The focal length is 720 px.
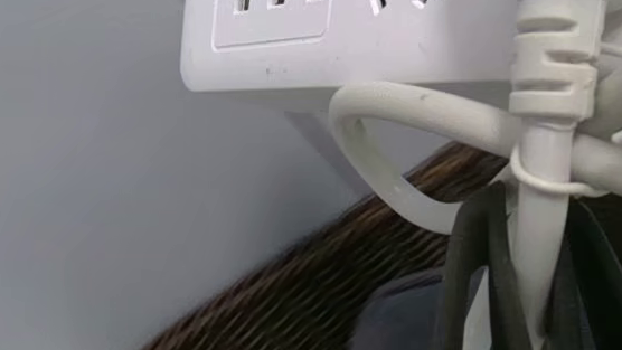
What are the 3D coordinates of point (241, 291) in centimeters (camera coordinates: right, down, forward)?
(-3.2, 5.7, 36.3)

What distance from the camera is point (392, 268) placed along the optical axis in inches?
14.31

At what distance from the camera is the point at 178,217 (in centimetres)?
34.3

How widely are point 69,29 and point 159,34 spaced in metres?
0.030

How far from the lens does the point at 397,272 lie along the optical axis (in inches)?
14.36

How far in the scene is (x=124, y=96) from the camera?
30.4 cm

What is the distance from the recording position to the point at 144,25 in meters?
0.289

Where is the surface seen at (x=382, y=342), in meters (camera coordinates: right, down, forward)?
(0.029, 0.067, 0.284)

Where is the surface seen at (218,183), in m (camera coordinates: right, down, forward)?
(-0.039, 0.005, 0.336)

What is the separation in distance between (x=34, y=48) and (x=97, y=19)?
0.025 metres

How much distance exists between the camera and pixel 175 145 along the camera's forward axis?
12.64 inches

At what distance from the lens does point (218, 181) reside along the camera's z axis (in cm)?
33.5

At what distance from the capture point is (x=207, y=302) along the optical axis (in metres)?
0.372

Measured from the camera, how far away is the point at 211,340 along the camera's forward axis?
36.7cm
